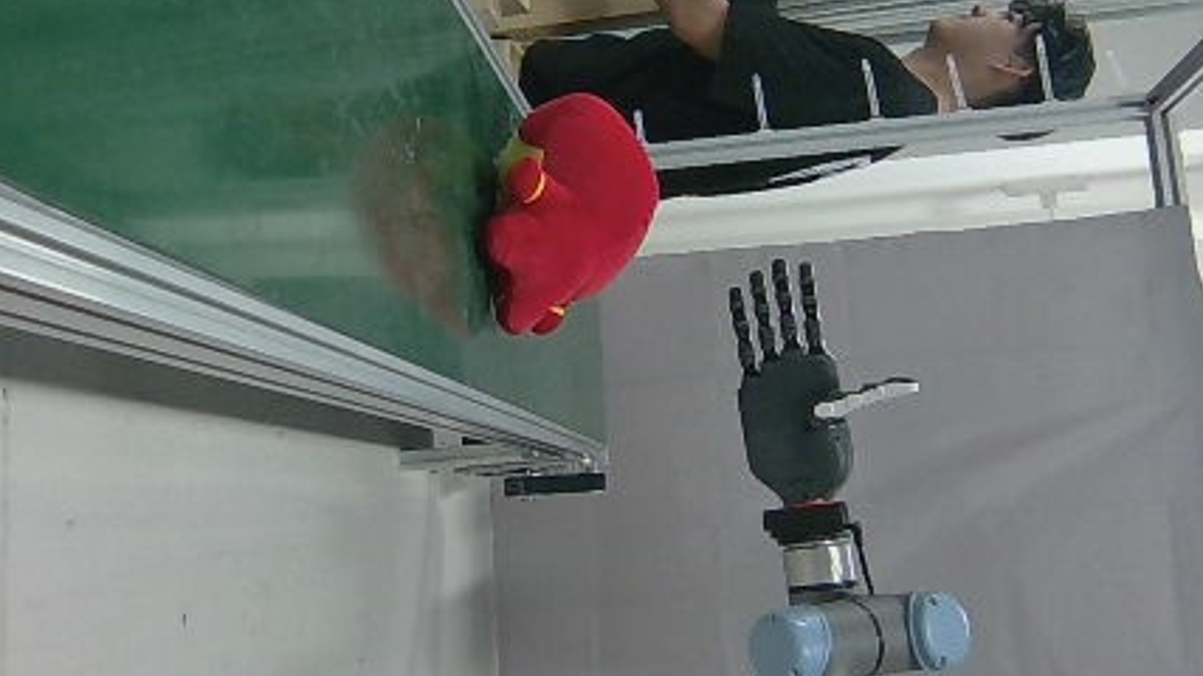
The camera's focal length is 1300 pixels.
Can u tell how long the red plush toy is
1: 8.4 centimeters 2: 17.8 centimeters
2

Exceeds 7 centimeters in width: the red plush toy?
1: Yes 2: No
1

